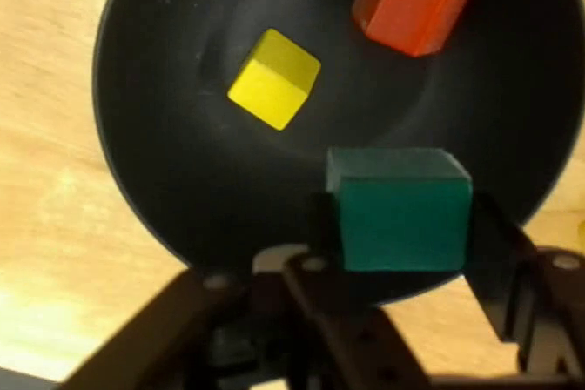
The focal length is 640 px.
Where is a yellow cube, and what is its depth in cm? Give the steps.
Location: (275, 78)
Opposite edges: (253, 114), (298, 46)
Apparent size = √((298 - 253)² + (114 - 46)²) = 82 px
True size ≈ 3.5 cm
Depth = focal length · true size / apparent size = 640 · 3.5 / 82 = 27.3 cm
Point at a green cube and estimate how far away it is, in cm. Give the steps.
Location: (406, 226)
Opposite edges: (336, 207), (469, 214)
Apparent size = √((469 - 336)² + (214 - 207)²) = 133 px
True size ≈ 3.3 cm
Depth = focal length · true size / apparent size = 640 · 3.3 / 133 = 15.9 cm
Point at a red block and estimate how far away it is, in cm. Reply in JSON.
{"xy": [411, 3], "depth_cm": 22.8}
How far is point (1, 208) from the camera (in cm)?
31.1
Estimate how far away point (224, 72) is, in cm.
27.4
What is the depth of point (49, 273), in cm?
32.8
